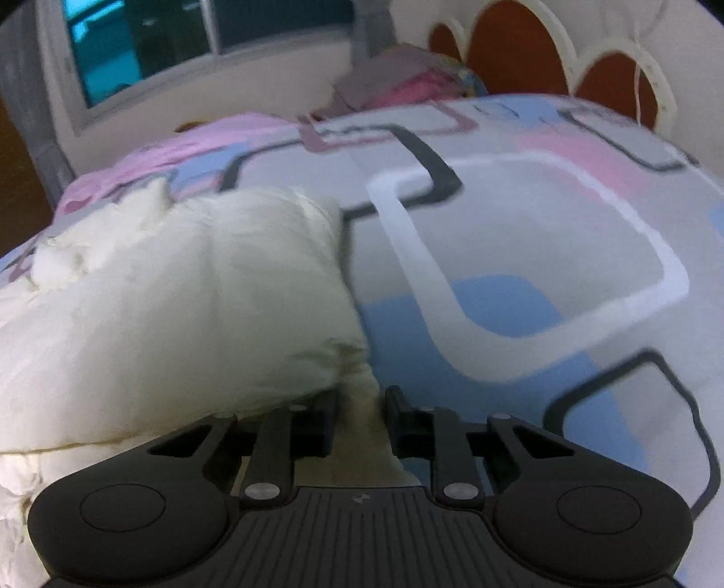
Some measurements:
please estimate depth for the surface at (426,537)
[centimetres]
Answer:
4.6 centimetres
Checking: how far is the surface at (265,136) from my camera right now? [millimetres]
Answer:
474 millimetres
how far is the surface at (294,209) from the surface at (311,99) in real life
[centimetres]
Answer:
170.5 centimetres
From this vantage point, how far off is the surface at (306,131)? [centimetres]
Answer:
45.5 centimetres
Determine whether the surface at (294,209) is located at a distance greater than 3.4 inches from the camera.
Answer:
yep
